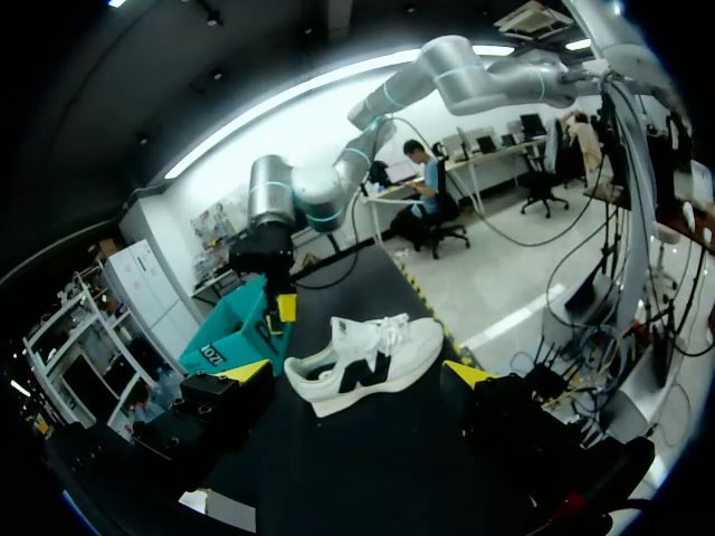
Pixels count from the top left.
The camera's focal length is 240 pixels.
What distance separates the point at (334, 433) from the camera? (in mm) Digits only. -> 335
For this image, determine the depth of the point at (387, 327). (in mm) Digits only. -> 387
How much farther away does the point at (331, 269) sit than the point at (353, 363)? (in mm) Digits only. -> 696
